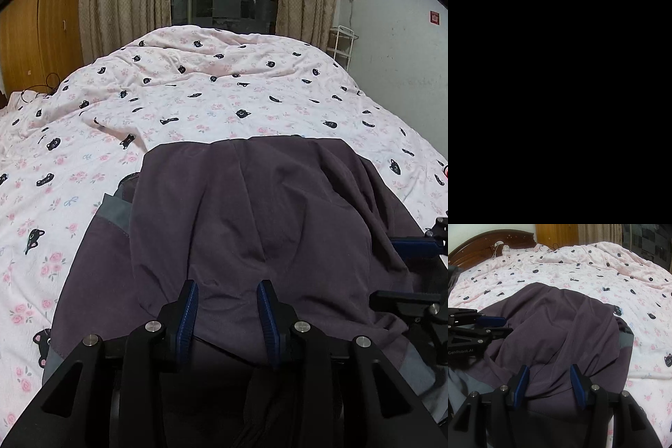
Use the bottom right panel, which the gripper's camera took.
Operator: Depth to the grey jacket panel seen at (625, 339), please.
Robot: 13.6 centimeters
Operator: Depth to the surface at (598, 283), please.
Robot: 32.9 centimeters
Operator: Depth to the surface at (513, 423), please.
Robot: 7.4 centimeters
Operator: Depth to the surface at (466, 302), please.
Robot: 29.6 centimeters
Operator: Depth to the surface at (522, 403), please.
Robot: 9.1 centimeters
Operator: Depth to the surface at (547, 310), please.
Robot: 14.8 centimeters
